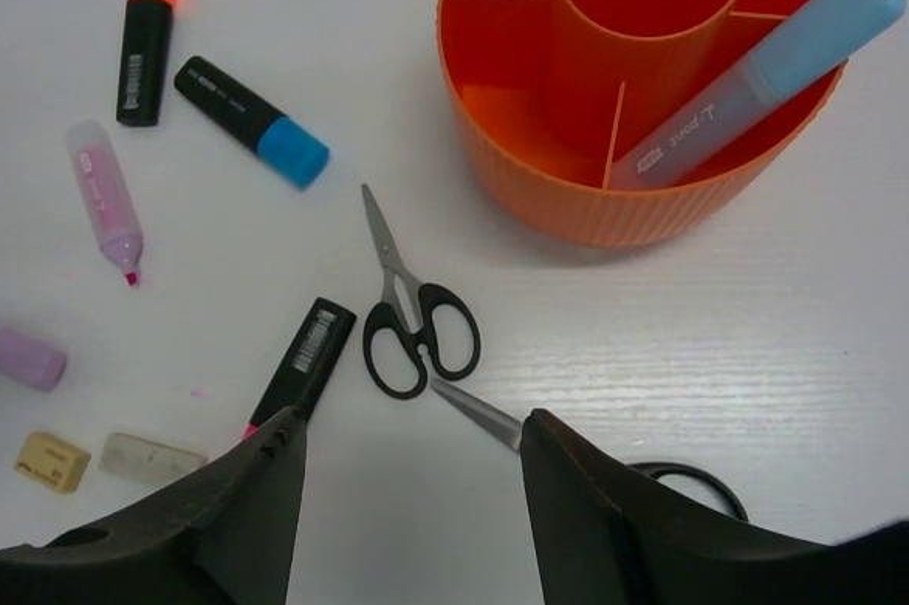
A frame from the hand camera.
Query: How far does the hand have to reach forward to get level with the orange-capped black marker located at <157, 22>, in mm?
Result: Roughly 284 mm.
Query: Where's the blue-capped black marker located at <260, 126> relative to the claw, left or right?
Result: Left.
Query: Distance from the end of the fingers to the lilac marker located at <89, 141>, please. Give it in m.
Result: Roughly 0.308 m.
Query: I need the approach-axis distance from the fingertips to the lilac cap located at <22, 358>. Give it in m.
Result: Roughly 0.128 m.
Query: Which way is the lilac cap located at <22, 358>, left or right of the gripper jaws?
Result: Left.
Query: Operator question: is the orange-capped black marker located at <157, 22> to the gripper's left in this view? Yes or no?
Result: Yes.
